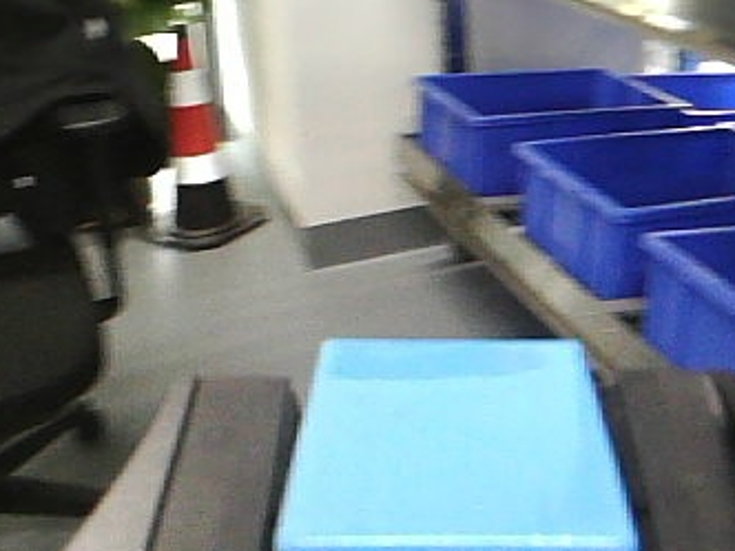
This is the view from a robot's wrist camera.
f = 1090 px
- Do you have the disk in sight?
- No
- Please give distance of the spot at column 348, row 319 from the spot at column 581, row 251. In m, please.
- The actual distance between the spot at column 348, row 319 and the spot at column 581, row 251 is close to 0.7 m.
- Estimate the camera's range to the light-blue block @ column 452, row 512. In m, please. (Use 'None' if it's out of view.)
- The light-blue block @ column 452, row 512 is at a depth of 0.1 m.
